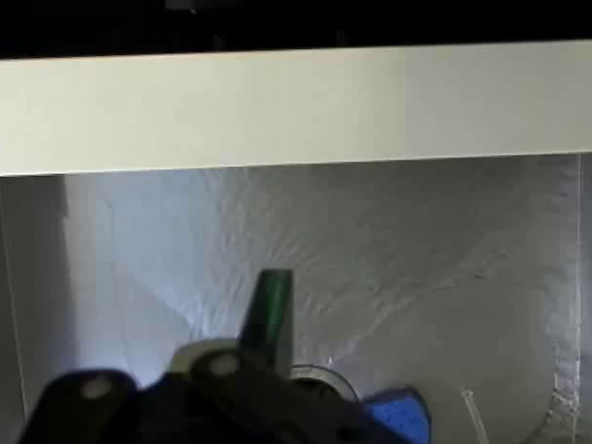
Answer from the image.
What's the z-distance of the spot at pixel (545, 428) from the camera? A rough figure will do.
Answer:
0.73 m
What depth would a depth sensor at the camera report for the spot at pixel (106, 246)? A rough figure will do.
Answer:
0.72 m
Range to the spot at pixel (533, 433)? A rough figure will do.
Answer:
0.73 m
need distance the spot at pixel (459, 303) to the spot at pixel (57, 75)
A rough figure will do.
Answer:
0.43 m
